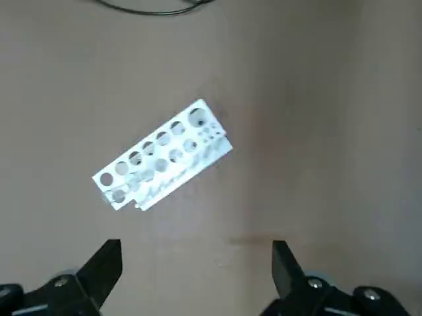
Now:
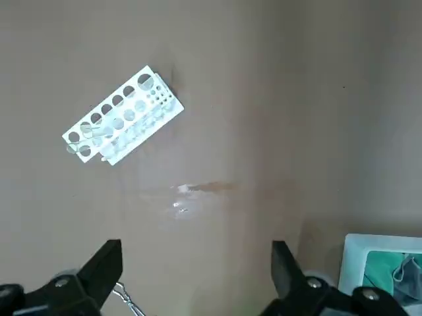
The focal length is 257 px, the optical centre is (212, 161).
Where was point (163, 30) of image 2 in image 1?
[214, 60]
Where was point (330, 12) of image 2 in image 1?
[403, 46]
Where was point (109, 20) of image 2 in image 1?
[153, 48]
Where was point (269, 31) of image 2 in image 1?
[333, 65]
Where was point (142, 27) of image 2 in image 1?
[190, 56]
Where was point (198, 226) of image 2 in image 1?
[241, 288]
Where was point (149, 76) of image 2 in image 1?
[201, 111]
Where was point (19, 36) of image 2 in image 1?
[54, 63]
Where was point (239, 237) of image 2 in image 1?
hidden
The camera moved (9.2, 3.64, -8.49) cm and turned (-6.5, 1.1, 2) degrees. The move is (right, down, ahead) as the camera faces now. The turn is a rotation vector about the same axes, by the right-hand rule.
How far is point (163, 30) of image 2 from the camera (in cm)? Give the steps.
Same point in image 1: (214, 60)
Lens distortion: small
Without the rotation = (214, 60) rotated by (6.5, -1.1, -2) degrees = (205, 25)
Parallax in x = 205 - 163 = 42 px
Pixels from centre = 205 - 212 = -7 px
Depth = (focal length * move right - pixels from centre * move ahead) / parallax = (257 * 9.2 - (-7) * (-8.49)) / 42 = (2364.4 - 59.43) / 42 = 2304.97 / 42 = 54.9 cm
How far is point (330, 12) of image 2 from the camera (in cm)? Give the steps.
Same point in image 1: (403, 46)
Lens distortion: small
Without the rotation = (403, 46) rotated by (6.5, -1.1, -2) degrees = (402, 4)
Parallax in x = 402 - 330 = 72 px
Pixels from centre = 402 - 212 = 190 px
Depth = (focal length * move right - pixels from centre * move ahead) / parallax = (257 * 9.2 - 190 * (-8.49)) / 72 = (2364.4 - (-1613.1)) / 72 = 3977.5 / 72 = 55.2 cm
